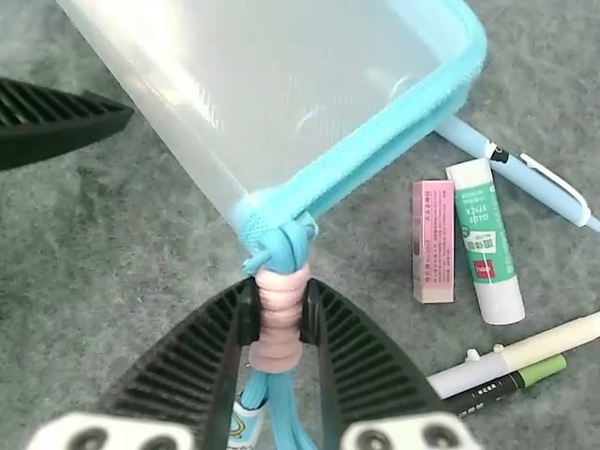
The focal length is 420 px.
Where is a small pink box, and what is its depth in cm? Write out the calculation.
Location: (433, 240)
Endpoints: (433, 180), (433, 303)
Span in the image = 303 - 180 = 123 px
True span ≈ 5.9 cm
Depth = focal length · true span / span in the image = 420 · 5.9 / 123 = 20.1 cm
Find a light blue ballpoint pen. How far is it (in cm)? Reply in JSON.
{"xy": [520, 169], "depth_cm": 21.3}
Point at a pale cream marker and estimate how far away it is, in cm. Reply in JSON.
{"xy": [534, 352], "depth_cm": 21.4}
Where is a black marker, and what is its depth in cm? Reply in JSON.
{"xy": [511, 380], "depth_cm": 21.3}
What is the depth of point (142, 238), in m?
0.20
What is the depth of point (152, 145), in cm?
20.4
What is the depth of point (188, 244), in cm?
20.6
